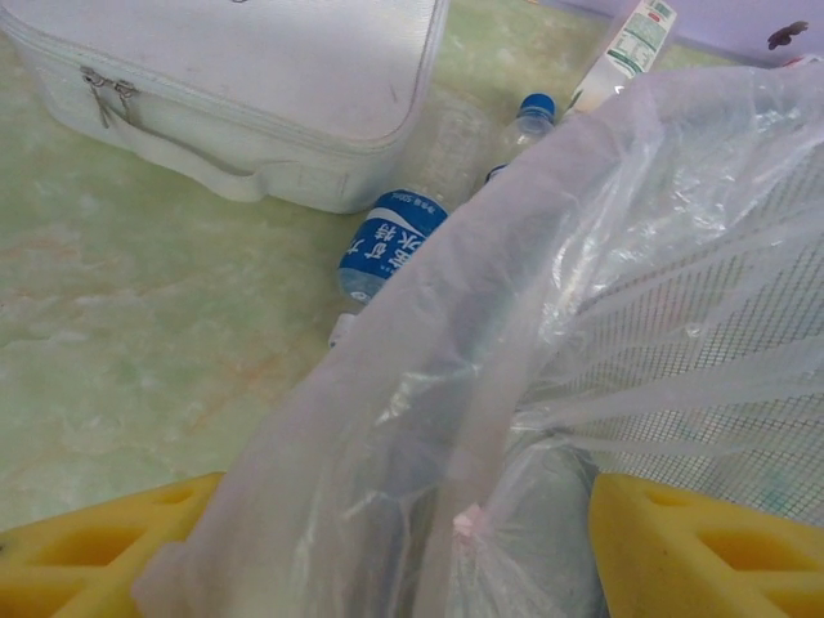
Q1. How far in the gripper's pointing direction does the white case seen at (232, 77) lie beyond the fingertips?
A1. Roughly 25.7 centimetres.

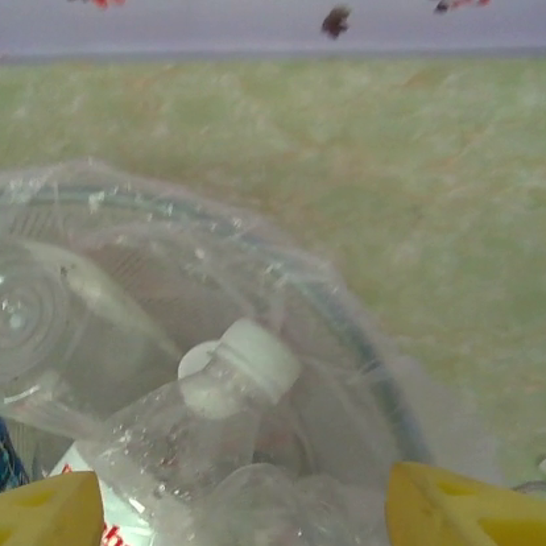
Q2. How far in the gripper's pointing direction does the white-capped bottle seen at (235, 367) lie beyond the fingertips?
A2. Roughly 8.6 centimetres.

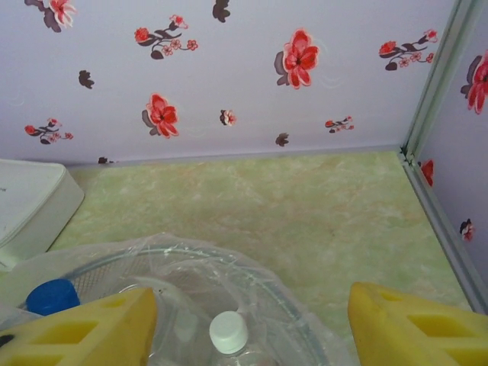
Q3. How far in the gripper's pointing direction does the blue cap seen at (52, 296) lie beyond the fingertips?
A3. Roughly 8.8 centimetres.

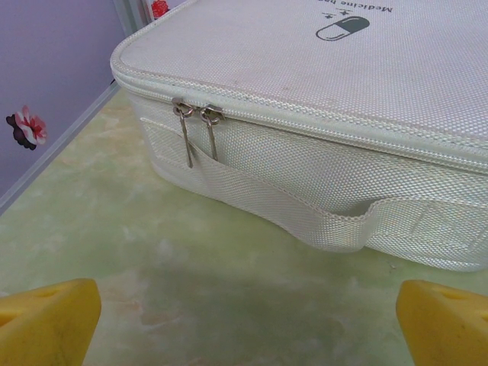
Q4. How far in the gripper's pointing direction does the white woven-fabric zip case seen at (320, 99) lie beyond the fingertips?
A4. Roughly 6.6 centimetres.

